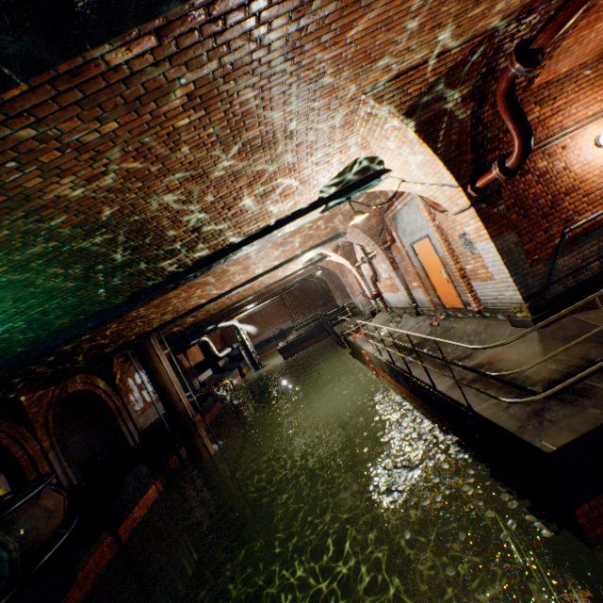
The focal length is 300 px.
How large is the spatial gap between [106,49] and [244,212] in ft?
11.4

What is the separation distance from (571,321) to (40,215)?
7.83 m

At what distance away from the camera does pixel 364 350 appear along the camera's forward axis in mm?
11602

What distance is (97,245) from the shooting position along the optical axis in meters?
4.00

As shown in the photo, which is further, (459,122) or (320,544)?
(320,544)

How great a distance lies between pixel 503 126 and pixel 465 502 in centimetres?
928

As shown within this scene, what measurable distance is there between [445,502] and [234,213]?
10252 millimetres

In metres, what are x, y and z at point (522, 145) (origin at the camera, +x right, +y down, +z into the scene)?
(3.07, -2.17, 4.20)

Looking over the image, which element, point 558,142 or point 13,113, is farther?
point 558,142

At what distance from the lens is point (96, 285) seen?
492 cm

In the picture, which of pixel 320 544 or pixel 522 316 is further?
pixel 320 544

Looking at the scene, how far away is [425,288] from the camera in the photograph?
945 centimetres

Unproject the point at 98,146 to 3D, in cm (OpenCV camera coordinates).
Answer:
(-159, -121, 236)

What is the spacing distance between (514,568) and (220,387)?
20924 mm

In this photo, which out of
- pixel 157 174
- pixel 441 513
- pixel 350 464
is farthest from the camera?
pixel 350 464

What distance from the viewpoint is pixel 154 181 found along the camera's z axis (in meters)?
3.32

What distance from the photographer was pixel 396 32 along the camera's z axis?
293 cm

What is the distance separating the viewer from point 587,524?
139 inches

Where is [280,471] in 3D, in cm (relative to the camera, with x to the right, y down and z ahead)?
(-122, 977, 1731)

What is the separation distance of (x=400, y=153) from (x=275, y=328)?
36254mm

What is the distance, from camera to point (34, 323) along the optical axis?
16.5 feet

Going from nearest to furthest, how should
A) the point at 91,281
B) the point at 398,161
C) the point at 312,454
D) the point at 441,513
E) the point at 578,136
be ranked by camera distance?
1. the point at 91,281
2. the point at 398,161
3. the point at 578,136
4. the point at 441,513
5. the point at 312,454

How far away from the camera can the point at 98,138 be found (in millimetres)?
2266
